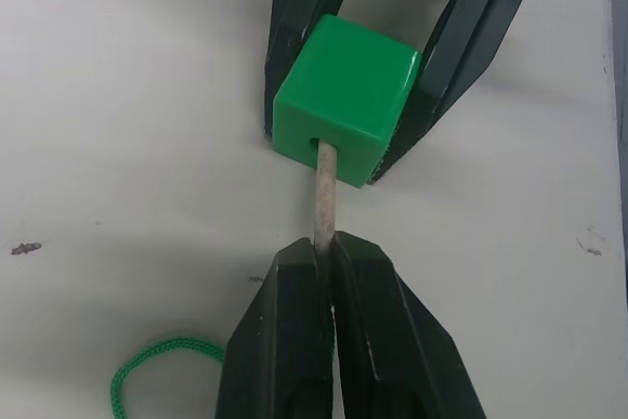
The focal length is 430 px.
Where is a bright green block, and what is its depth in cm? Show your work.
Position in the image: (343, 92)
Endpoints: (312, 166), (371, 31)
Size in pixels = √((371 - 312)² + (166 - 31)²) = 147 px
Real size ≈ 3.9 cm
Distance from the camera = focal length × real size / size in pixels = 430 × 3.9 / 147 = 11.4 cm
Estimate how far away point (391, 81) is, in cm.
10.6
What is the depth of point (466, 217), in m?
0.122
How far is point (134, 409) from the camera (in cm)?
9.8
